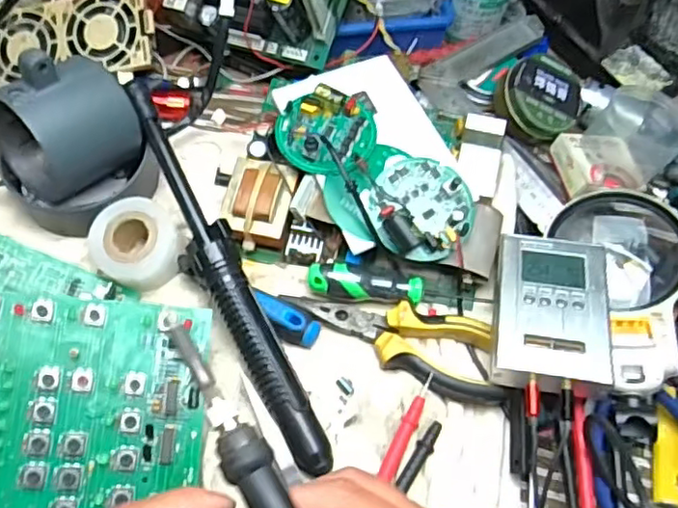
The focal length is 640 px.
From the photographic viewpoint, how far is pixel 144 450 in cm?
37.3

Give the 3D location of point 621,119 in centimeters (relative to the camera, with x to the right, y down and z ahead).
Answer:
(23.0, -11.0, 53.2)

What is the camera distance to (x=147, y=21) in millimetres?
480

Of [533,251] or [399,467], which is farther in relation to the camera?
[533,251]

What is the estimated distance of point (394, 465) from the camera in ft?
1.289

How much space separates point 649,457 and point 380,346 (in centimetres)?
19.3

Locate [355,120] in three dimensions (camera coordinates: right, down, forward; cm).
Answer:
(1.2, -9.7, 46.1)

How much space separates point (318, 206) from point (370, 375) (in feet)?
0.397

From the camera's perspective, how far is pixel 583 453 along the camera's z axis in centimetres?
40.0

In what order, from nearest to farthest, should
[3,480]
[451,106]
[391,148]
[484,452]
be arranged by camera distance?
[3,480] → [484,452] → [391,148] → [451,106]

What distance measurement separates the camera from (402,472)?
0.391m

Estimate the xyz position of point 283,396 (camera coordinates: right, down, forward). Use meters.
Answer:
(-0.035, 0.088, 0.393)

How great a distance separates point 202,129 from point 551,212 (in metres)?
0.279

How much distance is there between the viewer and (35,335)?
14.69 inches

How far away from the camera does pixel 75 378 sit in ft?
1.221

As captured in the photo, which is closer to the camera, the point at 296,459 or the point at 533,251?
the point at 296,459

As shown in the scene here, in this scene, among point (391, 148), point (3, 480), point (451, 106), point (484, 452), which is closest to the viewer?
point (3, 480)

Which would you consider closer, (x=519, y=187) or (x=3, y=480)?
(x=3, y=480)

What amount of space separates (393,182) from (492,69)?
16.6 cm

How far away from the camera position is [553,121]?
0.508 m

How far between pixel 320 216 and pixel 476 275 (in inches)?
4.49

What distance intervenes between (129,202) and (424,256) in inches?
8.14

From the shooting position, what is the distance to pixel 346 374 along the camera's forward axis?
43.0 cm
